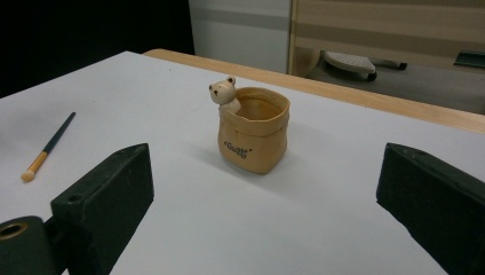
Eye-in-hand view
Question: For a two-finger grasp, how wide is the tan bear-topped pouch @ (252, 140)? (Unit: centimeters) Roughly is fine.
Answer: 7 cm

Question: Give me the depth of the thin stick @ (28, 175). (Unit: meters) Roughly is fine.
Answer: 0.30 m

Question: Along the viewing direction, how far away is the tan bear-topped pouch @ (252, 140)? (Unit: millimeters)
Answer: 262 mm

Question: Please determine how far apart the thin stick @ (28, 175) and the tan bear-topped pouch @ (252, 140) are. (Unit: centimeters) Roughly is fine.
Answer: 28 cm

